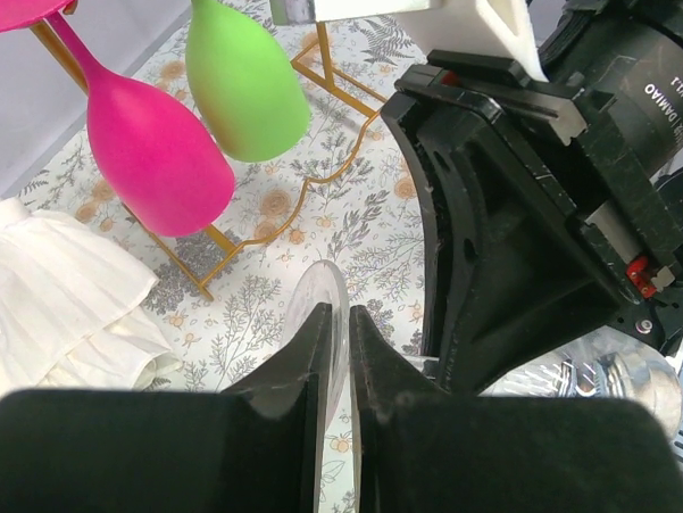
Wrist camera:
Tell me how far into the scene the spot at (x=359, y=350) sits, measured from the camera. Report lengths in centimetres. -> 10.0
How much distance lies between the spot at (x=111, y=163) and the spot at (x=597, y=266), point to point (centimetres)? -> 27.9
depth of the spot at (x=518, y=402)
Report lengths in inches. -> 1.3
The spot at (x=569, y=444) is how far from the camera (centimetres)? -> 3.1
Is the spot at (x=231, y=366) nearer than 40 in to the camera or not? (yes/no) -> yes
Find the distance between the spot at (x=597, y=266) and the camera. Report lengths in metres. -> 0.142
